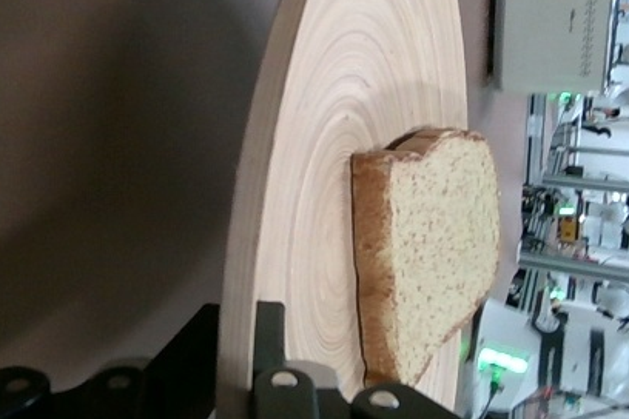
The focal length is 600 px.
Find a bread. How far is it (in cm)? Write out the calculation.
Location: (426, 194)
Edge pixels: (423, 130), (429, 362)
Size in the image = sqrt((429 - 423)^2 + (362 - 130)^2) = 232 px
Actual size: about 10.1 cm
Depth = focal length * actual size / size in the image = 600 * 10.1 / 232 = 26.1 cm
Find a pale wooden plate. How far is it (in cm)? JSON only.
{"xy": [364, 60], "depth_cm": 22.5}
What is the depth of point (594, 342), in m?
1.13
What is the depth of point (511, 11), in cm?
93.6
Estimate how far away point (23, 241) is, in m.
0.19
